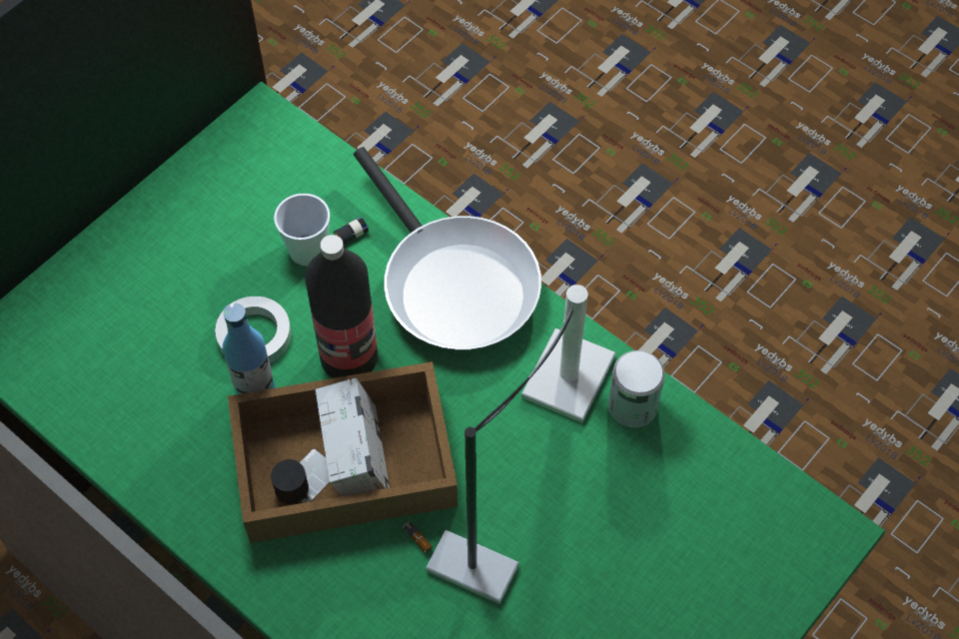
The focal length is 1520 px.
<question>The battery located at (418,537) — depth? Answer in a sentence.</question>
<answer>The battery located at (418,537) sits 7.1ft from the camera.</answer>
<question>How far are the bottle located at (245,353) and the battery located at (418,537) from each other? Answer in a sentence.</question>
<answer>From the bottle located at (245,353) to the battery located at (418,537) it is 1.2ft.</answer>
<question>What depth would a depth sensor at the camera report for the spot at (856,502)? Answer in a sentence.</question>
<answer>The depth of the spot at (856,502) is 9.6ft.</answer>
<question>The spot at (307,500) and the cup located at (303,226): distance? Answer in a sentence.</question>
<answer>The real-world distance between the spot at (307,500) and the cup located at (303,226) is approximately 1.5ft.</answer>
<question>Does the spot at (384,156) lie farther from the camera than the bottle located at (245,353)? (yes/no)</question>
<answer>yes</answer>
